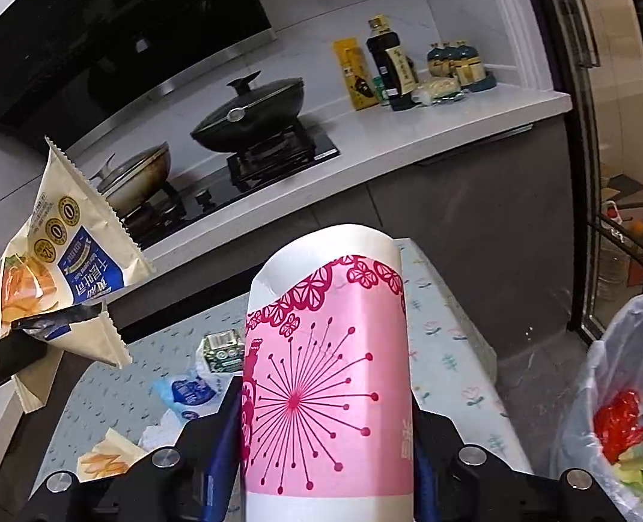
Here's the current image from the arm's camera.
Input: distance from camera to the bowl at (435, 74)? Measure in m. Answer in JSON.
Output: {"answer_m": null}
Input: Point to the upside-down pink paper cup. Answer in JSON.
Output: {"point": [326, 402]}
